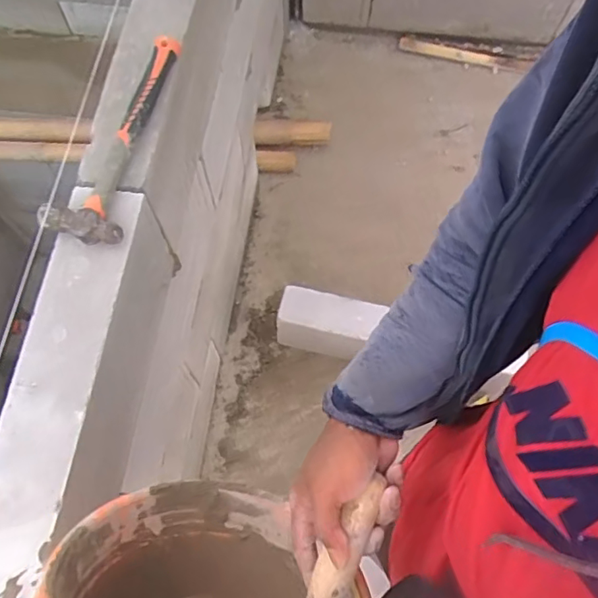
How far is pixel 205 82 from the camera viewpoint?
98.3cm

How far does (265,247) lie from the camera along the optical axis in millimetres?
1677

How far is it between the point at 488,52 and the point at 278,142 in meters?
0.83

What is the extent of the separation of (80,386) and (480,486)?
47.0 cm

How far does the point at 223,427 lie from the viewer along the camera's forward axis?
1.44 metres

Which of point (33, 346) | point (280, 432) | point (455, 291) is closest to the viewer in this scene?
point (455, 291)

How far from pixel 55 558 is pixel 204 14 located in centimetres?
84.4

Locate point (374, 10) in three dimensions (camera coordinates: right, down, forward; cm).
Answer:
(26.2, -100.6, 193.3)

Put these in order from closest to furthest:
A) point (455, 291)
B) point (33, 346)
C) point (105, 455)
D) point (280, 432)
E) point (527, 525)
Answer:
point (527, 525), point (455, 291), point (33, 346), point (105, 455), point (280, 432)

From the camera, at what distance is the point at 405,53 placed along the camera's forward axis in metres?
2.00

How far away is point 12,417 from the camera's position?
60.8 centimetres

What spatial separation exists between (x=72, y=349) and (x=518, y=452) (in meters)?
0.53

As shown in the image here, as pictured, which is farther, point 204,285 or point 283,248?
point 283,248

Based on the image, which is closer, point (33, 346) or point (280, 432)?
point (33, 346)

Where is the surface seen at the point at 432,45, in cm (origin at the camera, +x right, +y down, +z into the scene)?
(47.5, -90.2, 197.2)

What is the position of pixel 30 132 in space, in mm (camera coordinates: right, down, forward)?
(-970, -600, 1918)

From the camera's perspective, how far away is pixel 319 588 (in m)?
0.43

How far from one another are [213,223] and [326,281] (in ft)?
1.82

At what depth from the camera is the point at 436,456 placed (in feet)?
1.77

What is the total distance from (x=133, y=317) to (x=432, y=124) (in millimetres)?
1456

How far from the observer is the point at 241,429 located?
4.736ft

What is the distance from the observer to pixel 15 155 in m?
1.89

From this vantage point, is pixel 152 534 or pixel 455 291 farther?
pixel 152 534
